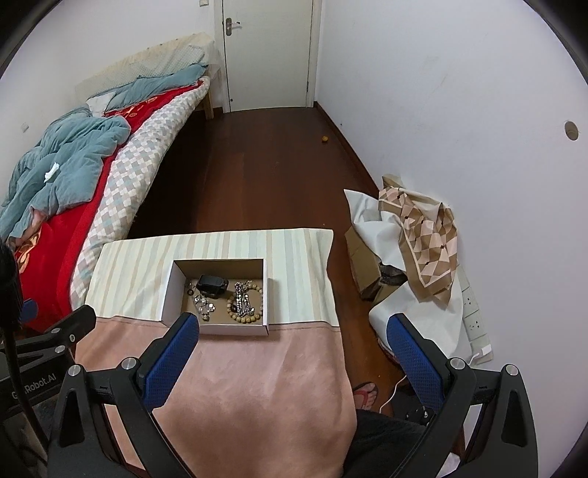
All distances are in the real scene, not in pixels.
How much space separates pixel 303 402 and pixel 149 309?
13.59 inches

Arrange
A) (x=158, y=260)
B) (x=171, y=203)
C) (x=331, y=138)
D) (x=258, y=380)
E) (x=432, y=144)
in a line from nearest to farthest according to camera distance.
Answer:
(x=258, y=380) < (x=158, y=260) < (x=432, y=144) < (x=171, y=203) < (x=331, y=138)

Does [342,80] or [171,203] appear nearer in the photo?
[171,203]

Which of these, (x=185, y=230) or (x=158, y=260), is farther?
(x=185, y=230)

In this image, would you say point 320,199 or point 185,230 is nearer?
point 185,230

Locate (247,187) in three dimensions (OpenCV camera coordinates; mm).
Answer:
(-259, -358, 1252)

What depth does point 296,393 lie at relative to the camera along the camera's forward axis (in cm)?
32.1

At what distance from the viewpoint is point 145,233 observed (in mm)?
1037

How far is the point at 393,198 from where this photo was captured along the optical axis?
83.7cm

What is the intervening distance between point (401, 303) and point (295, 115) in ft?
6.27

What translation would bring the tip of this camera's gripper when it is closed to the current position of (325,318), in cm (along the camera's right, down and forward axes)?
(6.0, 9.2, 27.9)

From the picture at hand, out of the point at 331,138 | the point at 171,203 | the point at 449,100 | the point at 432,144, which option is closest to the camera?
the point at 449,100

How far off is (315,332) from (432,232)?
538 millimetres

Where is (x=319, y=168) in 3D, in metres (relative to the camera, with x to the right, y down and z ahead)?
(0.171, -0.526, 1.388)

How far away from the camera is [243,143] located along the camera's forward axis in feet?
5.08

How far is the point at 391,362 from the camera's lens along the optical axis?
72.9cm

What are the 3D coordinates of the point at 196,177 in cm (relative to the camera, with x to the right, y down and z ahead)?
(-61.3, -46.6, 130.4)

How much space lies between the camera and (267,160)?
1.42m

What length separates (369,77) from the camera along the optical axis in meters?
0.94

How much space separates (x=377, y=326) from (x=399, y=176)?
26.59 inches

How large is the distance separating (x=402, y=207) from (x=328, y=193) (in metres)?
0.52

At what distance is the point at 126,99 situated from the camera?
1.17 metres

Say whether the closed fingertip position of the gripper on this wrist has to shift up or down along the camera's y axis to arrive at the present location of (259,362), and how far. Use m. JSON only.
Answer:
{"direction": "down", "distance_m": 0.154}

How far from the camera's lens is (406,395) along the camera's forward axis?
0.63 m

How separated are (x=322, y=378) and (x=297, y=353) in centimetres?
6.2

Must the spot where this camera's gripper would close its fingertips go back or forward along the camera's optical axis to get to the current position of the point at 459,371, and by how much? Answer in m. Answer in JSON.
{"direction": "back", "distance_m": 0.071}

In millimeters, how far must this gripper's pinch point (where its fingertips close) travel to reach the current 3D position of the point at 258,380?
278
